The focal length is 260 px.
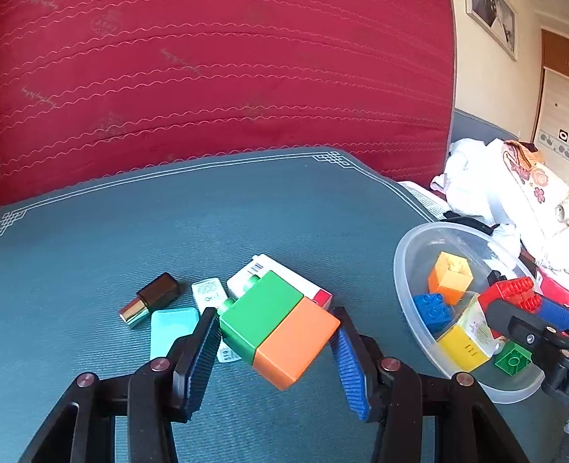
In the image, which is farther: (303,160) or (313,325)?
(303,160)

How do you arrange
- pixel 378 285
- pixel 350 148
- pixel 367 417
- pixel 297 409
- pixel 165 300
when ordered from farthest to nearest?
pixel 350 148 > pixel 378 285 > pixel 165 300 > pixel 297 409 > pixel 367 417

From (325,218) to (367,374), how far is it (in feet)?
0.953

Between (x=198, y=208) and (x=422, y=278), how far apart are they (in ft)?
0.966

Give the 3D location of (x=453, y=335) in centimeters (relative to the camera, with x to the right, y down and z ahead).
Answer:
(13.8, 8.1, 16.9)

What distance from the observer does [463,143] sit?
3.697ft

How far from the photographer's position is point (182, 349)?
8.1 cm

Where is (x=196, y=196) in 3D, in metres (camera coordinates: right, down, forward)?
(-0.130, -0.054, 0.374)

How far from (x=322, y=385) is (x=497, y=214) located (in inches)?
25.47

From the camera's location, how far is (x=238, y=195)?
0.384 metres

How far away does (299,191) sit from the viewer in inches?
16.18

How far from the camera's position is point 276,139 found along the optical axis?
618mm

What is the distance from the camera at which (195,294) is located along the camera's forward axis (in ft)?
0.661

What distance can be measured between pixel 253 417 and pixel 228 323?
0.105m

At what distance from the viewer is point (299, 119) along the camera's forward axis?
623 mm

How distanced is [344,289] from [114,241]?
10.88 inches

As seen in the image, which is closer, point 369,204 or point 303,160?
point 369,204

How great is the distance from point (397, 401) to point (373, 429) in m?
0.135

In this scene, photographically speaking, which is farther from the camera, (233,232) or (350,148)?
(350,148)

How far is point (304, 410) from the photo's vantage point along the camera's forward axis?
15.6cm

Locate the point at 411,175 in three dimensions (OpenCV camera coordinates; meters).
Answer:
(0.509, -0.226, 0.953)

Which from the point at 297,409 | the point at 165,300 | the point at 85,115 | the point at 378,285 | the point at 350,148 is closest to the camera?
the point at 297,409

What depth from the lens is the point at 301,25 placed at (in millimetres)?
499
